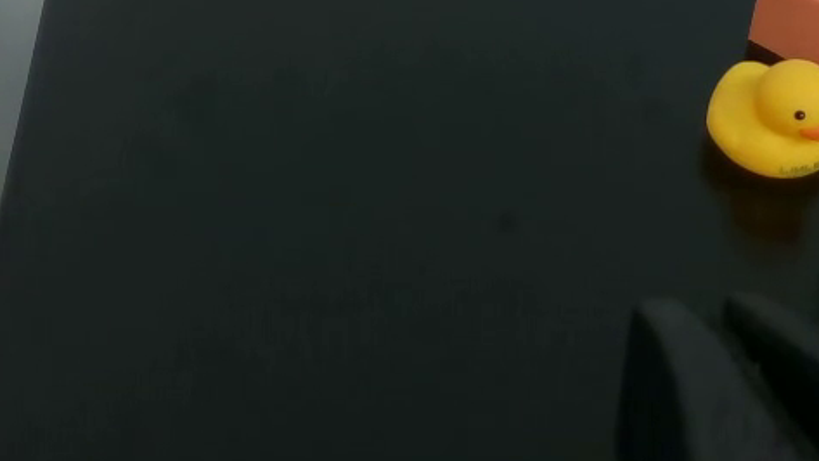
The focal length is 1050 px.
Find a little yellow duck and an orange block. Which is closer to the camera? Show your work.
Little yellow duck: at (778, 118), depth: about 40.6 cm
Orange block: at (806, 7), depth: about 45.1 cm
Compare the depths: 40.6 < 45.1
Closer to the camera: little yellow duck
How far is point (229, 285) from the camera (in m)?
0.40
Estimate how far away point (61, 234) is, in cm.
42.3
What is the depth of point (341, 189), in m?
0.43
